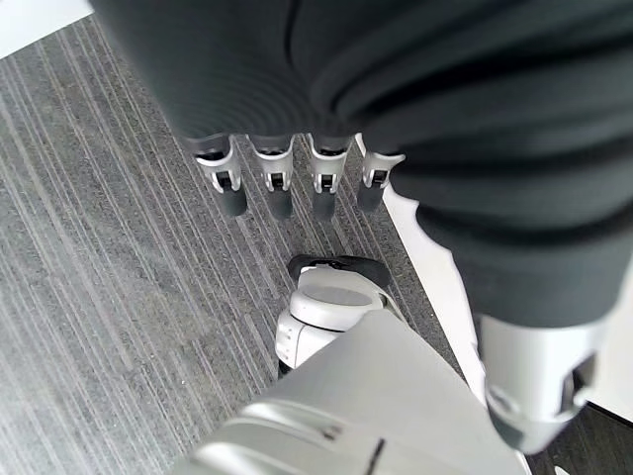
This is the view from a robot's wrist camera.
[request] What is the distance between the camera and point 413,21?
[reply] ~4.7 cm
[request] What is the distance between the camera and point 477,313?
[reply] ~7.8 cm
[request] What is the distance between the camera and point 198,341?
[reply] ~60.9 cm
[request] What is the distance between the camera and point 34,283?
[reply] ~58.6 cm
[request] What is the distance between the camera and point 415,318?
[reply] ~61.6 cm
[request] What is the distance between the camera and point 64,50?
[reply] ~55.2 cm
